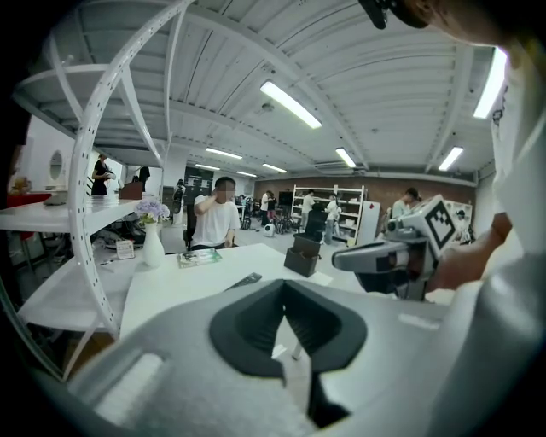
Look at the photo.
Is the spot at pixel <229, 228> nearer to the camera than the spot at pixel <336, 241>, or the other way round?
(a) the spot at pixel <229, 228>
(b) the spot at pixel <336, 241>
a
camera to the spot at pixel <362, 227> distance pls
(a) 583 centimeters
(b) 366 centimeters
(c) 1476 centimeters
(d) 928 centimeters
b
Is the spot at pixel <289, 138> nearer to the point the photo was taken from than the spot at pixel <165, 259>?
(a) Yes
(b) No
b
Depth of the spot at pixel <370, 118> from the viewer?
(a) 319 centimeters
(b) 94 centimeters
(c) 174 centimeters
c
What's the distance to the spot at pixel <308, 259> from the camera position?
(a) 198 centimeters
(b) 89 centimeters
(c) 60 centimeters
(d) 133 centimeters
c
